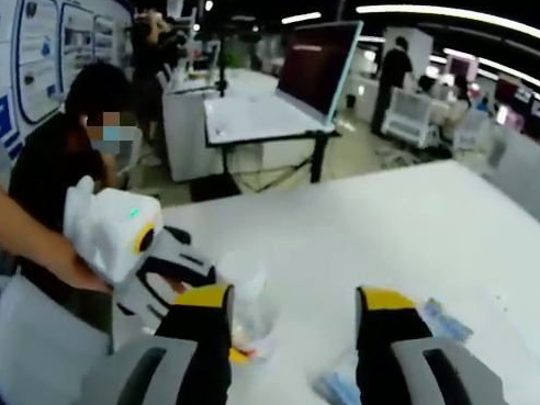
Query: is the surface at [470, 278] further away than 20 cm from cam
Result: Yep.
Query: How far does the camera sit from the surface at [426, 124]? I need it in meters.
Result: 1.952
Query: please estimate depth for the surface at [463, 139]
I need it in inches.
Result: 76.0
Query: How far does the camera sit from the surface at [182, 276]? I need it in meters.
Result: 0.216
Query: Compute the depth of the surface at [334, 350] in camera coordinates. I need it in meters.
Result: 0.241
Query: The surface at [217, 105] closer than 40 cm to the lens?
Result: Nope.
